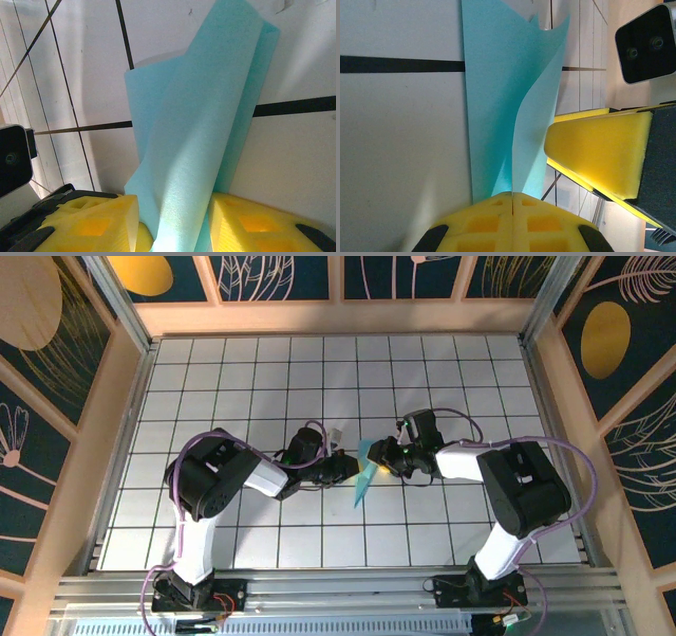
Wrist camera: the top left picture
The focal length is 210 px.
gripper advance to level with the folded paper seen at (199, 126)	1.0 cm.
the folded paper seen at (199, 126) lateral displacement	1.1 cm to the right.
